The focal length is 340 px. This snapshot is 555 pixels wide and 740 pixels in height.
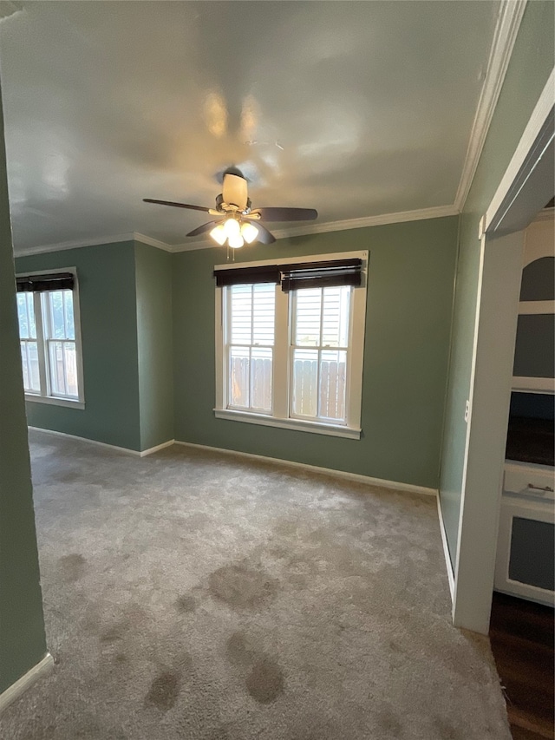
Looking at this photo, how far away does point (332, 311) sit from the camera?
337 centimetres

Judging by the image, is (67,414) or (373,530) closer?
(373,530)

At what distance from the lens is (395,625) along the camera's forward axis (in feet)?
5.55

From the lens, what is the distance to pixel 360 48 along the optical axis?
1263 mm

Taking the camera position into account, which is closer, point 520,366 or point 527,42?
point 527,42

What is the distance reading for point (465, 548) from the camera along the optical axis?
1643 millimetres

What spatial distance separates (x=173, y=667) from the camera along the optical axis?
146 centimetres

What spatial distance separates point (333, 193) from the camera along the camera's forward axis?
254cm

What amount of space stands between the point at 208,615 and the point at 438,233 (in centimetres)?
318

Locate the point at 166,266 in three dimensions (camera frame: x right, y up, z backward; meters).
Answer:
(-1.34, 1.24, -4.05)

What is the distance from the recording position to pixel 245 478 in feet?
11.0

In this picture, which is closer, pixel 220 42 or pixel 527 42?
pixel 527 42

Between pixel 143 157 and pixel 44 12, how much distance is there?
0.88m

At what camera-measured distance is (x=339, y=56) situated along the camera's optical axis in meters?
1.30

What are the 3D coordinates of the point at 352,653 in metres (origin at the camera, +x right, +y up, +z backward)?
(0.34, -1.30, -1.54)

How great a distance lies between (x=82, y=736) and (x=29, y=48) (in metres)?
2.55

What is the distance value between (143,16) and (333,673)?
8.62 feet

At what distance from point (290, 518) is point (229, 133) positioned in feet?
8.53

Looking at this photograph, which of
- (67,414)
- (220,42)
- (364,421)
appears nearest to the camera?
(220,42)

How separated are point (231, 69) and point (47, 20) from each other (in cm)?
64

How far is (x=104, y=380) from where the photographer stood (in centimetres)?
408

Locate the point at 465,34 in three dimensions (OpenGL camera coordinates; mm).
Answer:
(671, 1199, -1200)

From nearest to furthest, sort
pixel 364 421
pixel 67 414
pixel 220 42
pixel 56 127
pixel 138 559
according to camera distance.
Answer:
1. pixel 220 42
2. pixel 56 127
3. pixel 138 559
4. pixel 364 421
5. pixel 67 414
